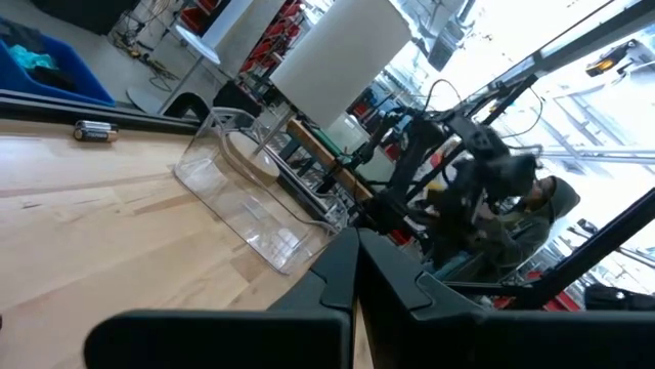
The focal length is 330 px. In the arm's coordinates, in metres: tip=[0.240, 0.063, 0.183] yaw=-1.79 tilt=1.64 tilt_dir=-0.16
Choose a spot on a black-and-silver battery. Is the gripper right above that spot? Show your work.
Black-and-silver battery: at (92, 131)
Going straight down, the gripper lands: below the image
Error right in the image ≈ -0.220 m
Error up in the image ≈ 0.282 m
Image right, in the arm's axes = (cos(yaw), sin(yaw)) = (cos(-1.79), sin(-1.79)) = (-0.217, -0.976)
Image up, in the arm's axes = (-sin(yaw), cos(yaw)) = (0.976, -0.217)
Move = error right · image right + error up · image up = -0.220 · (-0.217, -0.976) + 0.282 · (0.976, -0.217) = (0.323, 0.154) m
Target = tip + move = (0.240, 0.063) + (0.323, 0.154) = (0.563, 0.217) m
Distance to move = √(0.323² + 0.154²) = 0.358 m
Lined up (within 0.02 m)? 0.358 ≥ 0.02, so no
